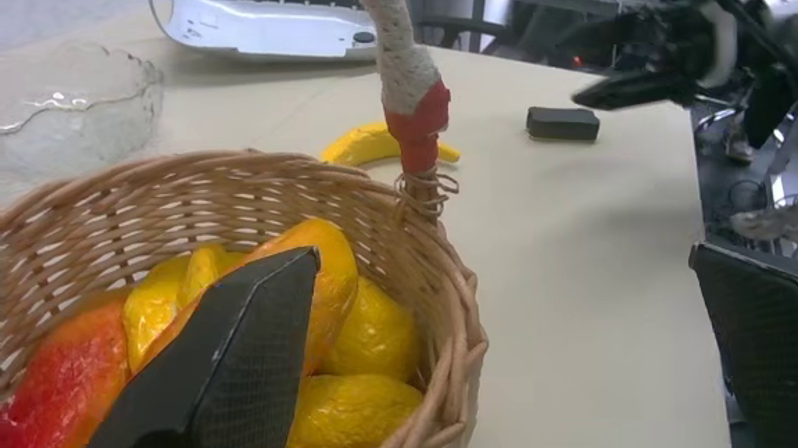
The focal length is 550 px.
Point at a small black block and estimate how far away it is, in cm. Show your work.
Location: (562, 122)
Opposite edges: (526, 122), (598, 126)
Span in the image = √((598 - 526)² + (126 - 122)²) = 72 px
Physical span ≈ 6.8 cm
Depth = focal length × physical span / span in the image = 550 × 6.8 / 72 = 51.9 cm
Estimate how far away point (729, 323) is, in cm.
8.8
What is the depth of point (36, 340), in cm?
22.2
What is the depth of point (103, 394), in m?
0.206
